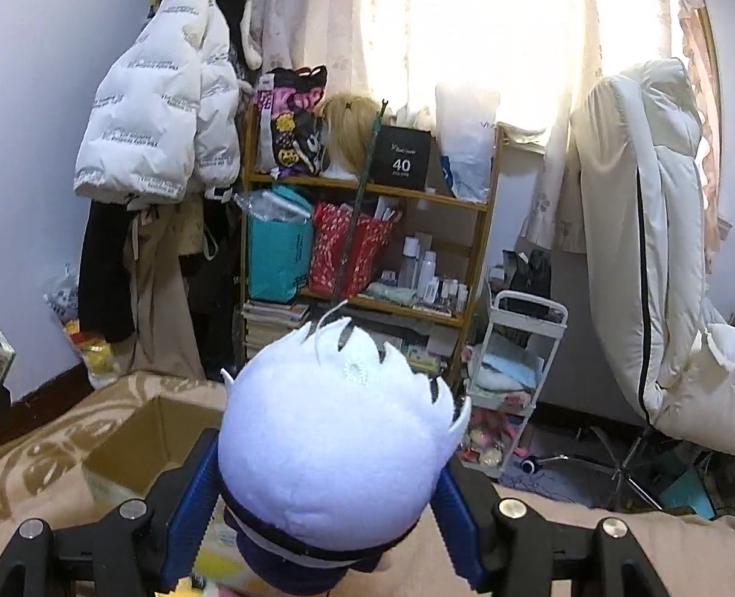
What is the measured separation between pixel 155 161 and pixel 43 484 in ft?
2.23

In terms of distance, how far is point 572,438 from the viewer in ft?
3.95

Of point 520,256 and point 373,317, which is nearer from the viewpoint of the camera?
point 520,256

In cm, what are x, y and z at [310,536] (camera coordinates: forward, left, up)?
(7.3, 1.2, -5.5)

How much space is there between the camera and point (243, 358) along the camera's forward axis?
1172 mm

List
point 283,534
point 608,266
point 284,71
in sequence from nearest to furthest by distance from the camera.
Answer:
point 283,534 < point 608,266 < point 284,71

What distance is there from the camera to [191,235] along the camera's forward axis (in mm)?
1045

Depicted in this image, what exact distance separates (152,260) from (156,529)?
1111 millimetres

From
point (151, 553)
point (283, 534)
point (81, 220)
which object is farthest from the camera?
point (81, 220)

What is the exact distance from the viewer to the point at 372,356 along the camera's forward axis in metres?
0.09

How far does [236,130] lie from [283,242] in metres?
0.35

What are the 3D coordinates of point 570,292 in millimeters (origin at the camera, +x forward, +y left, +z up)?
(1161, -706, 37)

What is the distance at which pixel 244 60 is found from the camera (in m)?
1.00

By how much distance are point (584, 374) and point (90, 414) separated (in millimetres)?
1499

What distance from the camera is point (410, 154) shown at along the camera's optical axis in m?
0.93

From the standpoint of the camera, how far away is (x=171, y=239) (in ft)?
3.30

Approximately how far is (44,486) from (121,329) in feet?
2.53

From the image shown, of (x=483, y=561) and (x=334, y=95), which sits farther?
(x=334, y=95)

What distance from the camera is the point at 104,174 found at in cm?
61.7

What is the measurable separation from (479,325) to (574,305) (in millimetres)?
416

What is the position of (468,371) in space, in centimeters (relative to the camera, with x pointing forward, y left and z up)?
(95.6, -27.2, -18.9)

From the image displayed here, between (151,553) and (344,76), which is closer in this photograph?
(151,553)

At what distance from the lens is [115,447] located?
0.29m
